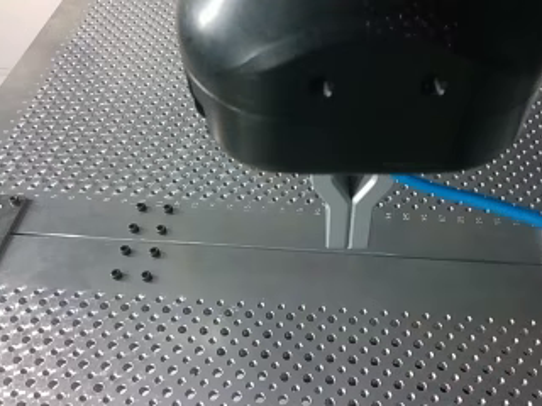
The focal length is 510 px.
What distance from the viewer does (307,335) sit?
47.4cm

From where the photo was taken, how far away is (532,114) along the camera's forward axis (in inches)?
26.36

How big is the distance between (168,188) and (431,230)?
0.302 metres

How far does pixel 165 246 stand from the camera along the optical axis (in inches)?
21.74

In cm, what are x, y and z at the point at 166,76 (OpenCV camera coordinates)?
(-14.8, -18.0, 75.4)

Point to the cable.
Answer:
(525, 219)

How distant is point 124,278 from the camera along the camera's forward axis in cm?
52.7

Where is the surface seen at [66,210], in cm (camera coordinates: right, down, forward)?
(-22.6, 0.9, 59.1)

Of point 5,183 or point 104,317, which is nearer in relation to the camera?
point 104,317

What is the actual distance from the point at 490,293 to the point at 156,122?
456 millimetres

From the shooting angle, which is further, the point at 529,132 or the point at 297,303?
the point at 529,132

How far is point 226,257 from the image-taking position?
0.538 meters

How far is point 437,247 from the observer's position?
1.752 feet

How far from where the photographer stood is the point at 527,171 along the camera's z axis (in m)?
0.602

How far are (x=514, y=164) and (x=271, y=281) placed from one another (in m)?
0.334

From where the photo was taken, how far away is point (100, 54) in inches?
31.25

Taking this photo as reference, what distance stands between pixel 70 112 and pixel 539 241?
599 millimetres

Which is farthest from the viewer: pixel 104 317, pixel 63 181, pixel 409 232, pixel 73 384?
pixel 63 181
